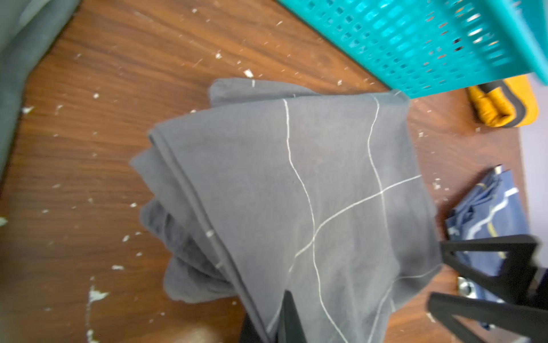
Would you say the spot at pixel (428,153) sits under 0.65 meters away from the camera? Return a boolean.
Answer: true
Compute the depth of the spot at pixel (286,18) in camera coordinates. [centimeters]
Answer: 17.7
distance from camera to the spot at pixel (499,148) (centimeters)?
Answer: 37.9
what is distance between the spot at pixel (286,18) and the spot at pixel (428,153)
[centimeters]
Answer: 24.2
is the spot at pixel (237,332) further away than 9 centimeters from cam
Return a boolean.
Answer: true
